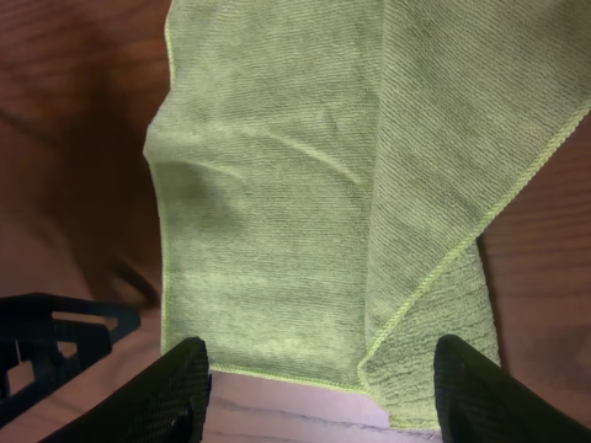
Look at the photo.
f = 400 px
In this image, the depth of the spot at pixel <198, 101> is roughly 10 inches.
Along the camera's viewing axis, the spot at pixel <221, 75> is 10 inches out.
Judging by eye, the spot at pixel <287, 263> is 10 inches from the camera.
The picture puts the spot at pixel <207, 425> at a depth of 12 inches.
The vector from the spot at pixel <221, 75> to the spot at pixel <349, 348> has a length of 7 inches.
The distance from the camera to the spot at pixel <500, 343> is 8 inches.
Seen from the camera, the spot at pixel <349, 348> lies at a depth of 10 inches.
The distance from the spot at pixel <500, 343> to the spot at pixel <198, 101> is 9 inches.
